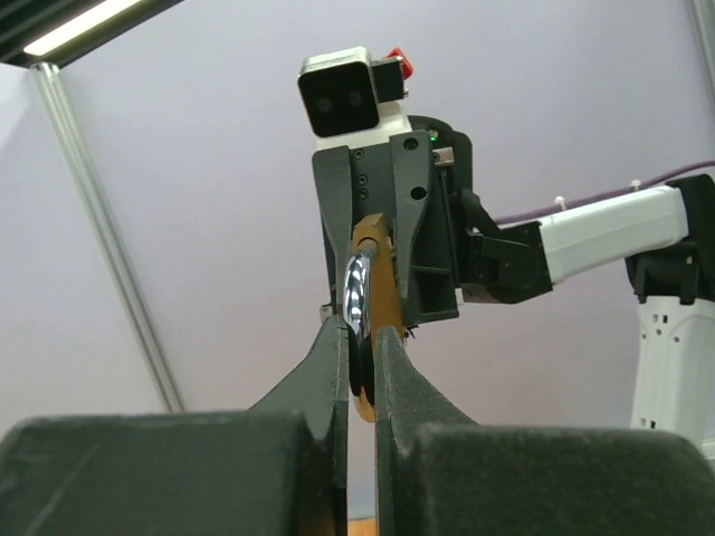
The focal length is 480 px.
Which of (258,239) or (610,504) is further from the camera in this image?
(258,239)

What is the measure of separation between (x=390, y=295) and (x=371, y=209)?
0.265 ft

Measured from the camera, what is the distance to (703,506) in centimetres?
3.1

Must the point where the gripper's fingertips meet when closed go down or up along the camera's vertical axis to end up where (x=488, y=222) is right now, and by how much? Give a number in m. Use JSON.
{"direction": "up", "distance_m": 0.052}

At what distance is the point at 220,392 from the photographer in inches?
36.86

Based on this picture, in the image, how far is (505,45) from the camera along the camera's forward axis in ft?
2.232

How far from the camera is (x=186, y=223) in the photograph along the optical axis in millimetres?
882

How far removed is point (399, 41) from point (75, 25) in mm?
2862

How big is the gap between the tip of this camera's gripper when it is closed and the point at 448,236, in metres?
0.106

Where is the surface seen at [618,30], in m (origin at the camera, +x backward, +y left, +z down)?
(-0.642, -0.353, -0.321)

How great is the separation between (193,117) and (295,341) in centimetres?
42.8

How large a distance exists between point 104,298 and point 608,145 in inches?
34.53

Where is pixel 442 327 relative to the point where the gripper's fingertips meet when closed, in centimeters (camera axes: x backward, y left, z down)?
(-65.1, -14.0, 8.0)

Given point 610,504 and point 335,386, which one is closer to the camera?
point 610,504

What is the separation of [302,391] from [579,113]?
2.327 feet

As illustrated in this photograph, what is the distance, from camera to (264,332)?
88.6cm

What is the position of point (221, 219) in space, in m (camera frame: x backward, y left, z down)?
(-0.863, 0.241, -0.086)

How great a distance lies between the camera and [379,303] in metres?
0.173

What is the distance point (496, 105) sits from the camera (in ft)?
2.290

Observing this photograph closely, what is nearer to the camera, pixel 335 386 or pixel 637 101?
pixel 335 386

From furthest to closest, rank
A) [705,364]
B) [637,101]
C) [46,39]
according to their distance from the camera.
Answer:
1. [46,39]
2. [637,101]
3. [705,364]

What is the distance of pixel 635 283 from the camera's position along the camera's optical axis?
18.60 inches

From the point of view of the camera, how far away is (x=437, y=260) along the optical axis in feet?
0.770

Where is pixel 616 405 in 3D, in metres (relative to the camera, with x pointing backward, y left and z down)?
(-0.752, -0.412, 0.220)

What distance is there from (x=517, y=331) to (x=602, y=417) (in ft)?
0.639

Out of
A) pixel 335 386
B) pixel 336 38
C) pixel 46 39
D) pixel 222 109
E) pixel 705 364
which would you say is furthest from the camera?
pixel 46 39

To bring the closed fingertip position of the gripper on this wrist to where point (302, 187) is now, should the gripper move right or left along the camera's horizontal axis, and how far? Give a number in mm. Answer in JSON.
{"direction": "left", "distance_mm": 95}
